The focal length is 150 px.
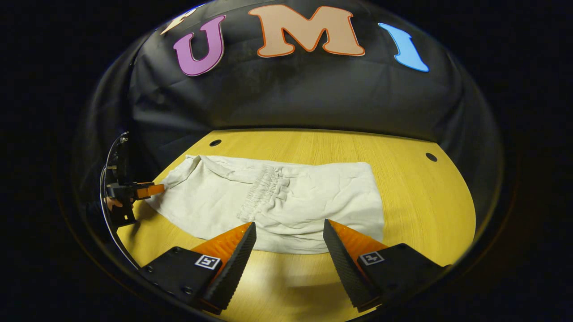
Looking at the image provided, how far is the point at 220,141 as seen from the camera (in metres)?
0.61

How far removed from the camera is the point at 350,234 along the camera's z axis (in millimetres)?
105

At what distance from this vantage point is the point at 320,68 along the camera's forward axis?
0.34 meters

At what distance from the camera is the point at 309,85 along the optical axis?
1.292 ft

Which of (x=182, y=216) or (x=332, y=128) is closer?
(x=182, y=216)

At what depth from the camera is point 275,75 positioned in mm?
393

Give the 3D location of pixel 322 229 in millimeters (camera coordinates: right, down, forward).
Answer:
(55, 115, 200)

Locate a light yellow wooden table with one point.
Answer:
[416, 197]

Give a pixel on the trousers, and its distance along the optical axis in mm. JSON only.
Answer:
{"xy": [286, 201], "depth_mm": 259}

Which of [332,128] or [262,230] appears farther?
[332,128]

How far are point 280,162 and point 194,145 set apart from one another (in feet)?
1.79

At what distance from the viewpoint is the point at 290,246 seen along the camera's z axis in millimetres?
197

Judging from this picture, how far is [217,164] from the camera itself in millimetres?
397

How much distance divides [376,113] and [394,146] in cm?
15.2

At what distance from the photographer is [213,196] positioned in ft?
1.03

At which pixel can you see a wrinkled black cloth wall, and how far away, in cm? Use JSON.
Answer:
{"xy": [313, 94], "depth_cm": 41.8}

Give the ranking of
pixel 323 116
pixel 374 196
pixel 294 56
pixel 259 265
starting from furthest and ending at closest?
pixel 323 116
pixel 294 56
pixel 374 196
pixel 259 265

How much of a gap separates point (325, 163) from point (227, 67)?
513 millimetres

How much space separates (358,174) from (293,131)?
0.37 m

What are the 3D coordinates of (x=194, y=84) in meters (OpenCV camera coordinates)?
(-0.408, -0.396, 0.429)
